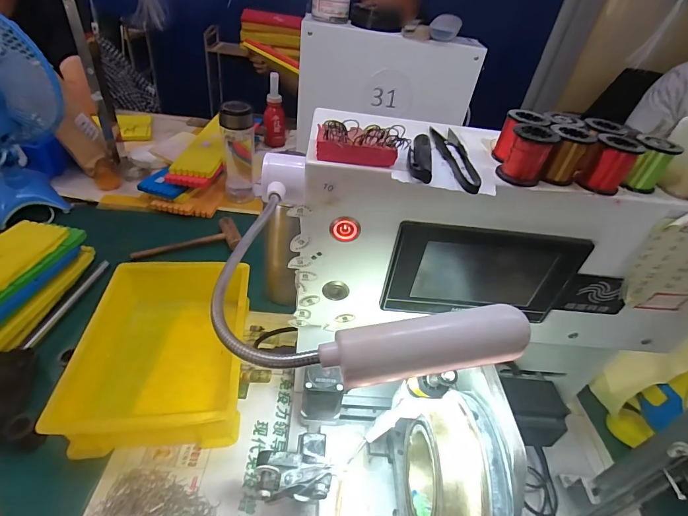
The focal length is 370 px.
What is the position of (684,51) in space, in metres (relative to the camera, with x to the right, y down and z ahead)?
(1.471, -0.895, 1.596)

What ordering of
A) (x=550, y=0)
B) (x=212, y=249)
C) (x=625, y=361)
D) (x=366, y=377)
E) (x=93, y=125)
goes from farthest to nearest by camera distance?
(x=550, y=0), (x=93, y=125), (x=212, y=249), (x=625, y=361), (x=366, y=377)

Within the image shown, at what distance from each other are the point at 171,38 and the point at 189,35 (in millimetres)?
91

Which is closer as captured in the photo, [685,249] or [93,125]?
[685,249]

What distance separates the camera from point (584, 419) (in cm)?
49.3

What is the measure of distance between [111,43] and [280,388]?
4.584ft

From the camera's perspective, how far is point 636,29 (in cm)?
154.3

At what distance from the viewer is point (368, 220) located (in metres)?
0.255

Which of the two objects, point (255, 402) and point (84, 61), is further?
point (84, 61)

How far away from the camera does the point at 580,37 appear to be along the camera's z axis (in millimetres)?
1792

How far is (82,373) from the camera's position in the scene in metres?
0.400

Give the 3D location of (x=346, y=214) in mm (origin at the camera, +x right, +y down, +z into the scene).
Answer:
(2, -30, 250)

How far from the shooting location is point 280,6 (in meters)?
1.905

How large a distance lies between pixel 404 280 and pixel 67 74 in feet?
3.961

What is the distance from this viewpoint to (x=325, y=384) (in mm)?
370

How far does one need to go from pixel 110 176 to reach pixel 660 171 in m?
0.888

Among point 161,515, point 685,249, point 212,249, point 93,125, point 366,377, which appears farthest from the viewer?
point 93,125

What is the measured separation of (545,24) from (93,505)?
7.884 feet

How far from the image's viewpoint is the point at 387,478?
0.387 metres

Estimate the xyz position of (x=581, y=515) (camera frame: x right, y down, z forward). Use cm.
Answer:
(24.2, 26.2, 37.6)

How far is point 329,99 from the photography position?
0.747 meters

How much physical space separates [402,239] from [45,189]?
2.430ft

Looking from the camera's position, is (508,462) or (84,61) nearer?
(508,462)
